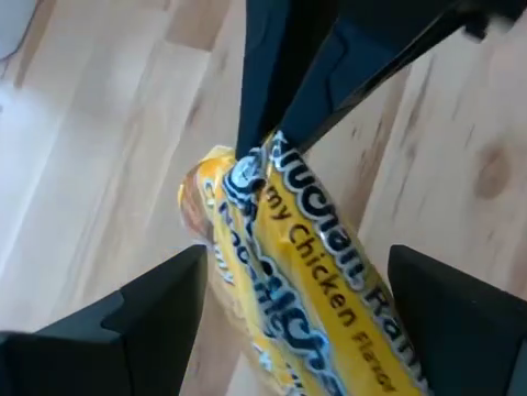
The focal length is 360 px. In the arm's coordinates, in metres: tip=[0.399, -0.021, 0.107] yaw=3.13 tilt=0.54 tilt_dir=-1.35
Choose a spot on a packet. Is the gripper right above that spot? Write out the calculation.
Packet: at (300, 259)
Spot straight below the gripper: (303, 263)
Gap right in the image ≈ 0.000 m
Gap up in the image ≈ 0.001 m
Image right, in the arm's axes = (cos(yaw), sin(yaw)) = (cos(3.13), sin(3.13)) = (-1.000, 0.012)
Image up, in the arm's axes = (-sin(yaw), cos(yaw)) = (-0.012, -1.000)
Move = gap right * image right + gap up * image up = 0.000 * (-1.000, 0.012) + 0.001 * (-0.012, -1.000) = (0.000, -0.001) m
Target = tip + move = (0.399, -0.021) + (0.000, -0.001) = (0.399, -0.022) m
Distance to move = sqrt(0.000^2 + (-0.001)^2) = 0.001 m
Lined up (within 0.02 m)? 0.001 < 0.02, so yes
